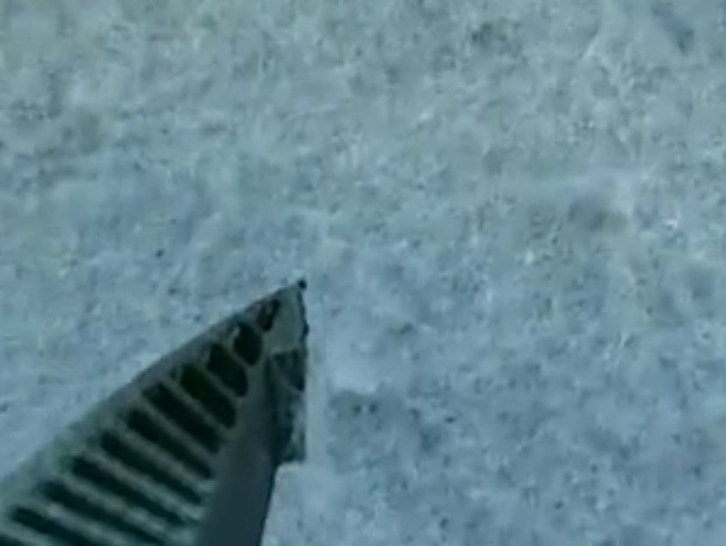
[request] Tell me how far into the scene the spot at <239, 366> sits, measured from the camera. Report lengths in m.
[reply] 0.118 m
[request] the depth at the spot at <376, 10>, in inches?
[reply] 9.0 in
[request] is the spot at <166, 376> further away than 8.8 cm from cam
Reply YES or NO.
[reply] YES
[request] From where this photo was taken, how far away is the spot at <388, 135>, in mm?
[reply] 225 mm
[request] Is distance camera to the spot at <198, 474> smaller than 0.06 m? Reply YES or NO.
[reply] NO
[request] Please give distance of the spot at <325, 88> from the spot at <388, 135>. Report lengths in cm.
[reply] 1.7 cm
